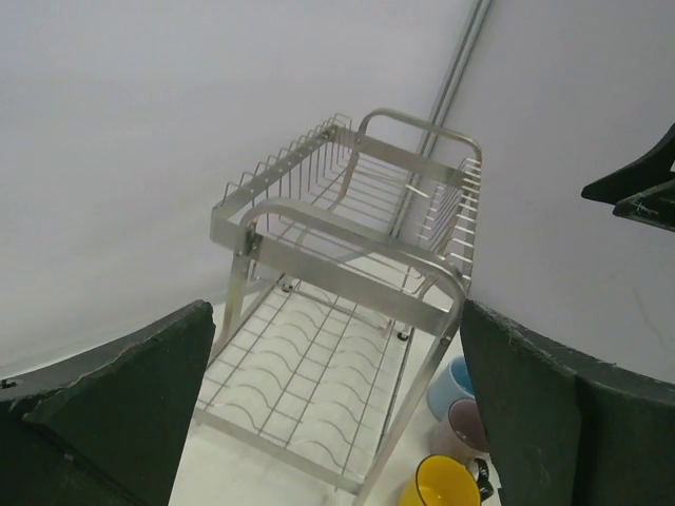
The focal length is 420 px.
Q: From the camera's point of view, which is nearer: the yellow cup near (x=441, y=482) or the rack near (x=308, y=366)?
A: The yellow cup.
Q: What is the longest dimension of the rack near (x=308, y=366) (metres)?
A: ~0.517 m.
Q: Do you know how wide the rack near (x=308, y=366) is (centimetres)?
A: ~23.7 cm.
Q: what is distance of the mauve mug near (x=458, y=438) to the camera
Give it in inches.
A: ~22.8 in.
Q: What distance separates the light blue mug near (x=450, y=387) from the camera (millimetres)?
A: ~677 mm.
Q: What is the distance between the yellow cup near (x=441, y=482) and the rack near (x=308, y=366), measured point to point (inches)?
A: ~10.1 in.
